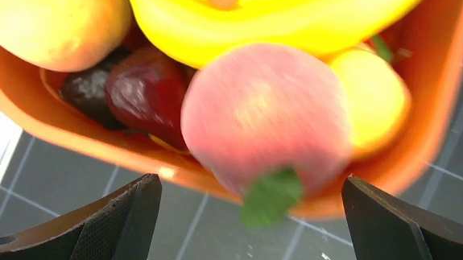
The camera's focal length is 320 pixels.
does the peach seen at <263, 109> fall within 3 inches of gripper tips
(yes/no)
Yes
